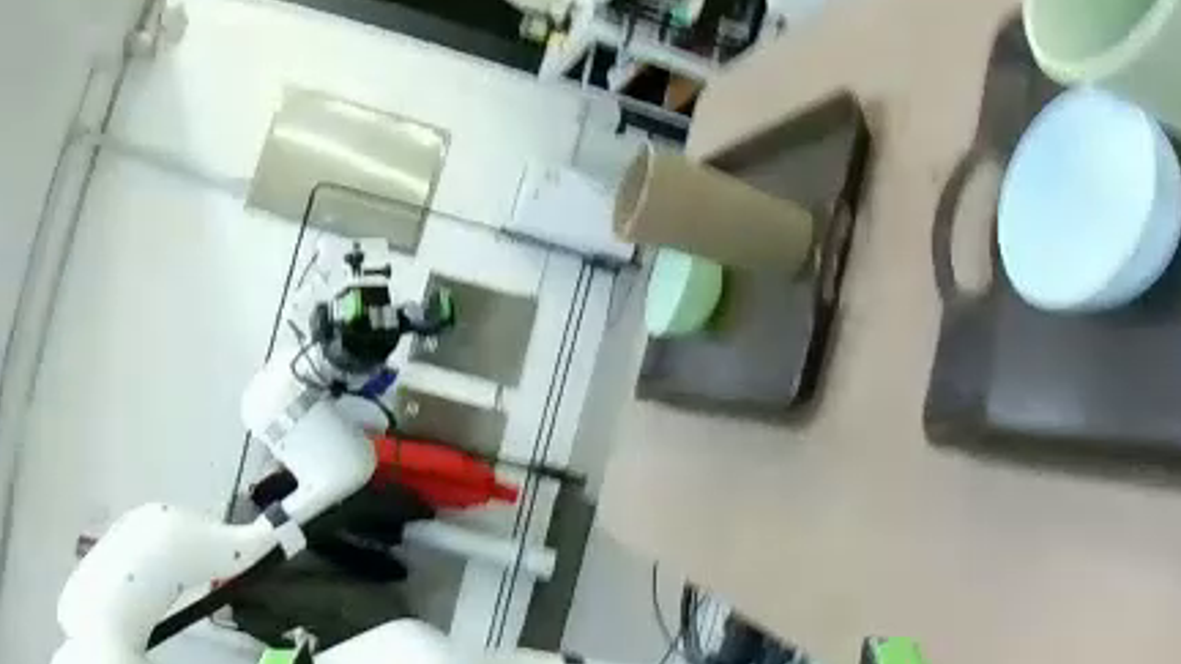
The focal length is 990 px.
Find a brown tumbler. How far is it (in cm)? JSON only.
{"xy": [679, 203], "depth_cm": 77.2}
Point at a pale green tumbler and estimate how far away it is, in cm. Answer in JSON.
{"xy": [1176, 34], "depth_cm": 25.3}
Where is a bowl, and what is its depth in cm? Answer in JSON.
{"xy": [1092, 198], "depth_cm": 41.6}
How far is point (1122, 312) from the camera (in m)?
0.45
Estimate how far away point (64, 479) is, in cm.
420.0
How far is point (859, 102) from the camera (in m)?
0.80
